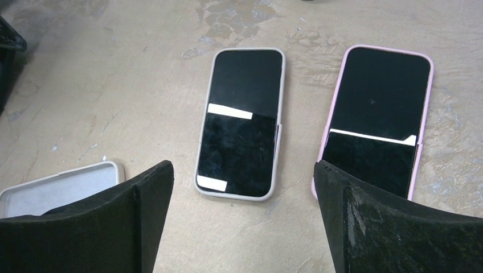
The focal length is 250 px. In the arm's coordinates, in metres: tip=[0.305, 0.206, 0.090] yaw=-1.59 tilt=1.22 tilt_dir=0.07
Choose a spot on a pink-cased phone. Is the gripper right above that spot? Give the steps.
Pink-cased phone: at (357, 45)
Going straight down, the gripper lands at: (262, 182)
Error right in the image ≈ 0.094 m
Error up in the image ≈ 0.123 m
Image right, in the arm's axes = (cos(yaw), sin(yaw)) = (cos(-1.59), sin(-1.59)) = (-0.019, -1.000)
Image up, in the arm's axes = (-sin(yaw), cos(yaw)) = (1.000, -0.019)
Move = error right × image right + error up × image up = 0.094 × (-0.019, -1.000) + 0.123 × (1.000, -0.019) = (0.121, -0.096) m
Goal = tip + move = (0.305, 0.206) + (0.121, -0.096) = (0.426, 0.110) m
Length of the move = √(0.121² + (-0.096)²) = 0.154 m
Lined up (within 0.02 m)? 0.154 ≥ 0.02, so no
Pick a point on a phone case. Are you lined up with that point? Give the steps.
Phone case: at (219, 194)
Going straight down, the gripper lands at: (262, 182)
Error right in the image ≈ -0.039 m
Error up in the image ≈ -0.010 m
Image right, in the arm's axes = (cos(yaw), sin(yaw)) = (cos(-1.59), sin(-1.59)) = (-0.019, -1.000)
Image up, in the arm's axes = (-sin(yaw), cos(yaw)) = (1.000, -0.019)
Move = error right × image right + error up × image up = -0.039 × (-0.019, -1.000) + (-0.010) × (1.000, -0.019) = (-0.009, 0.039) m
Goal = tip + move = (0.305, 0.206) + (-0.009, 0.039) = (0.296, 0.245) m
Length of the move = √((-0.009)² + 0.039²) = 0.040 m
Lined up (within 0.02 m)? 0.040 ≥ 0.02, so no
